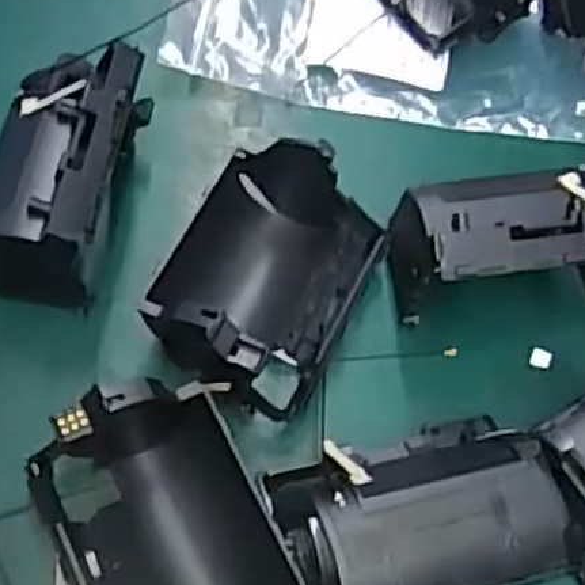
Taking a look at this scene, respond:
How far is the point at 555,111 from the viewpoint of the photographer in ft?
1.080

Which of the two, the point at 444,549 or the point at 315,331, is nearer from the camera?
the point at 444,549

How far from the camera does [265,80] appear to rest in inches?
12.88

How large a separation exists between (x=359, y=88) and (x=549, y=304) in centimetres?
10.0

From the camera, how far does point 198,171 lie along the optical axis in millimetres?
312

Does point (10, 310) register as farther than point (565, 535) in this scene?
Yes

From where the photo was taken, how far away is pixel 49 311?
0.281 meters

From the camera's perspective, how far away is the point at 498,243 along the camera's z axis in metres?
0.251

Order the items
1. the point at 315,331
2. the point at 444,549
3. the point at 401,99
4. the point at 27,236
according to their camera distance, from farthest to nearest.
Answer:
1. the point at 401,99
2. the point at 315,331
3. the point at 27,236
4. the point at 444,549

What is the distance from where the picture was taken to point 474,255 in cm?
24.9

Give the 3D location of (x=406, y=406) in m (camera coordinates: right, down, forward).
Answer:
(0.035, 0.035, 0.281)

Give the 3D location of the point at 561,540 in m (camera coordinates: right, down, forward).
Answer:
(0.065, 0.061, 0.223)

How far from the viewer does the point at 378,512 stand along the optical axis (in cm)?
21.8

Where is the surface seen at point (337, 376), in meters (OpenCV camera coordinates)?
(0.014, 0.026, 0.279)

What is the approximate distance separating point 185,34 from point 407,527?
0.195m

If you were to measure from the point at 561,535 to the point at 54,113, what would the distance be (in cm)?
18.0

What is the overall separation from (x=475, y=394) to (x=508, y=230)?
57mm

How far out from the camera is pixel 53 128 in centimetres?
26.5

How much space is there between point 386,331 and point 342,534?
84 mm

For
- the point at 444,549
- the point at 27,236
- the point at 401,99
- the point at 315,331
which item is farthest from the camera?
the point at 401,99

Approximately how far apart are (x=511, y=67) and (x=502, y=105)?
20 mm

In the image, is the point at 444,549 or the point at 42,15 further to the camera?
the point at 42,15

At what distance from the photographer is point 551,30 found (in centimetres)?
34.7
